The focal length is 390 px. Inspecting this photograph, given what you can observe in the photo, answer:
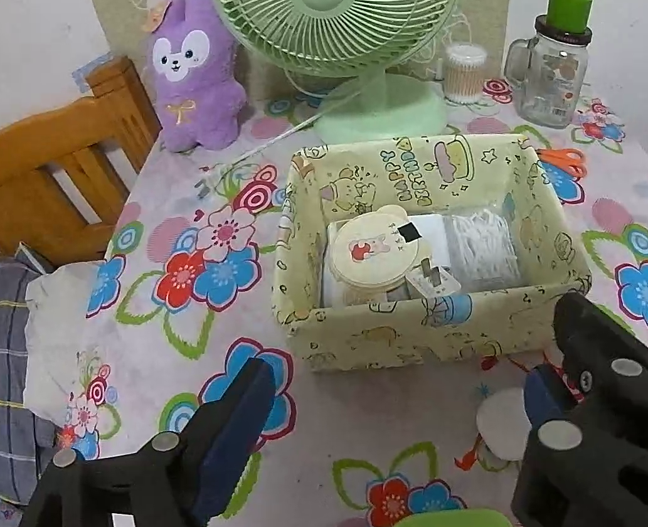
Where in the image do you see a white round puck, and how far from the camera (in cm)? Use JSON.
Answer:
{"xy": [502, 419], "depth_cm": 23.0}

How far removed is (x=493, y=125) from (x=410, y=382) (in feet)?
1.125

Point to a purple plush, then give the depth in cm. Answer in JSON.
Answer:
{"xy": [195, 74], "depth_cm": 42.5}

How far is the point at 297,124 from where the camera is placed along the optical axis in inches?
19.66

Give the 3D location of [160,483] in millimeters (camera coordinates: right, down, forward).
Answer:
(-37, 46, 67)

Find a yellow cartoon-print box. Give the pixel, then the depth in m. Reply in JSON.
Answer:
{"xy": [430, 337], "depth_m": 0.229}

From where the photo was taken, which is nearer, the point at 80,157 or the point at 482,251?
the point at 482,251

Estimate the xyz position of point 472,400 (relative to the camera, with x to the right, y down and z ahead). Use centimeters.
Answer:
(10.7, 10.3, 25.8)

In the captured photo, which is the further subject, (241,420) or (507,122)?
(507,122)

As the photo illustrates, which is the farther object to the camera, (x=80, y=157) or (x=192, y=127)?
(x=80, y=157)

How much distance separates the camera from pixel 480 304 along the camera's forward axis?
0.199 meters

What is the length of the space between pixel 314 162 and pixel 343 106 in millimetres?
195

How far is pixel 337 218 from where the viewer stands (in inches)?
13.99

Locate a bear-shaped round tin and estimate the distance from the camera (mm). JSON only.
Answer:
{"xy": [371, 253], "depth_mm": 302}

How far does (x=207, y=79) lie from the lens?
434mm

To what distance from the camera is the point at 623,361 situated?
6.0 centimetres

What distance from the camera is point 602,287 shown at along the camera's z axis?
0.281 meters

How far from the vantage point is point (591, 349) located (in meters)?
0.073

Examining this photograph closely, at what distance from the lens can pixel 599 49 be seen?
1.417 ft

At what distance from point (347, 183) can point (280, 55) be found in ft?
0.472

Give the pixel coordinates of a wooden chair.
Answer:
(29, 193)

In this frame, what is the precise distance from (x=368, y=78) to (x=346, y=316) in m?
0.321
